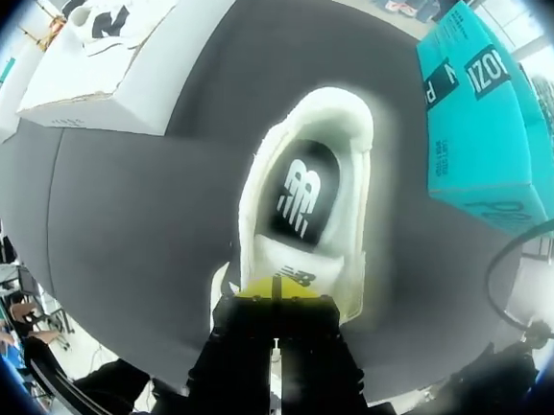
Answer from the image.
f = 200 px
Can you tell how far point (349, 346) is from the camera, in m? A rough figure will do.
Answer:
0.21m
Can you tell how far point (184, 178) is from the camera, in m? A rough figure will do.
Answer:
0.20m
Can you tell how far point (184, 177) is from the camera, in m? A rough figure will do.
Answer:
0.20m
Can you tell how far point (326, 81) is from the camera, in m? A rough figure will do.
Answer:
0.21m
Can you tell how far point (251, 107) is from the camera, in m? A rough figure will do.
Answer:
0.20m
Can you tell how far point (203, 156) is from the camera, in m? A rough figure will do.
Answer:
0.20m
